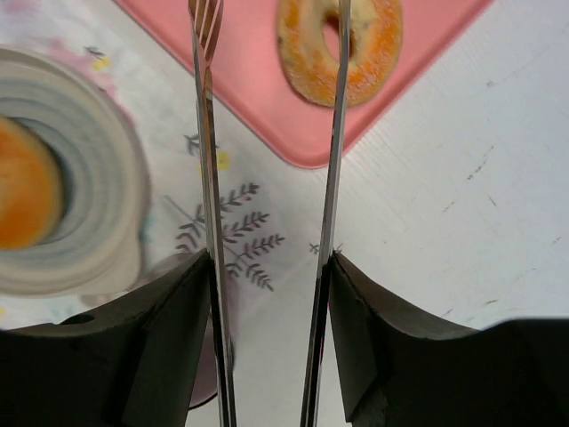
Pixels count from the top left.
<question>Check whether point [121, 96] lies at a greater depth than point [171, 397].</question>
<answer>Yes</answer>
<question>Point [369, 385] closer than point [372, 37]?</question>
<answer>Yes</answer>
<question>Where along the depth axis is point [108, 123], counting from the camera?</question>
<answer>0.253m.</answer>
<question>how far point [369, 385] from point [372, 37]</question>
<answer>Looks like 0.213m.</answer>
